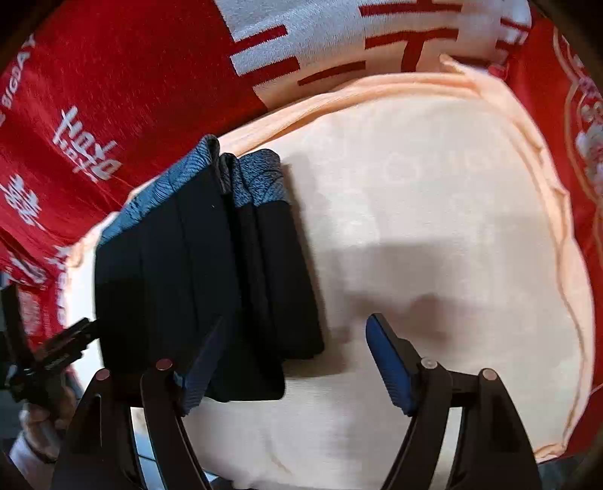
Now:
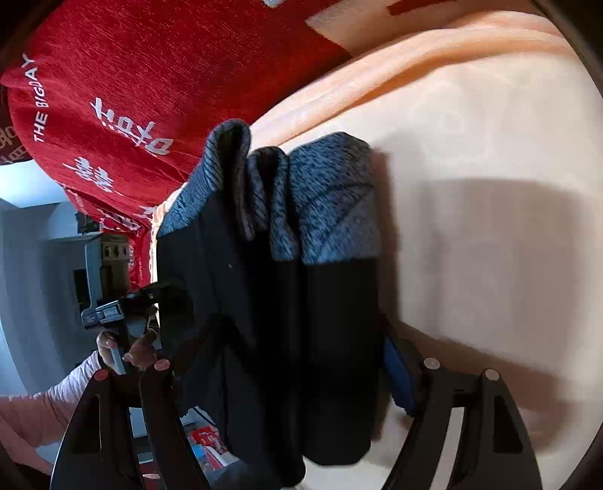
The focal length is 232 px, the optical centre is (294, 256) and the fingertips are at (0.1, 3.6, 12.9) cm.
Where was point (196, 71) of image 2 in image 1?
[172, 105]
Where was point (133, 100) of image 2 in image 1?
[107, 118]
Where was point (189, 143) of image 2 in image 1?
[131, 169]
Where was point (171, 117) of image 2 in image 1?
[133, 140]
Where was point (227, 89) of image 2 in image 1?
[183, 125]
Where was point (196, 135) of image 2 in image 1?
[142, 161]
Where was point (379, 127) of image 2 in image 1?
[284, 151]
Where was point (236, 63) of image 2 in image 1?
[199, 104]
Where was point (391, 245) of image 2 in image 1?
[296, 205]
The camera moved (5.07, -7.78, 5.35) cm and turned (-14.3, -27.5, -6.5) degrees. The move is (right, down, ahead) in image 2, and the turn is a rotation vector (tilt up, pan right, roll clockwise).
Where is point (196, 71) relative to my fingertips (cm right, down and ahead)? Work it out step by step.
In image 1: (172, 105)
Lens distortion: too large to triangulate
Depth by eye ≈ 12.6 cm
Right of the camera ≈ -7.7 cm
Down from the camera ≈ -14.6 cm
Offset = (right, down, depth) − fingertips = (-7.7, -14.6, 12.6) − (0.1, 3.6, 12.9) = (-7.8, -18.2, -0.3) cm
If I closed now, would that point be between the fingertips? no
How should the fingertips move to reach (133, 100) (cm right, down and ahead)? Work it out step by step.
In image 1: (107, 118)
Lens distortion: too large to triangulate
Depth by eye ≈ 14.7 cm
Right of the camera ≈ -15.9 cm
Down from the camera ≈ -15.4 cm
Offset = (right, down, depth) − fingertips = (-15.9, -15.4, 14.7) − (0.1, 3.6, 12.9) = (-16.0, -19.0, 1.8) cm
If I closed now, would that point be between the fingertips? no
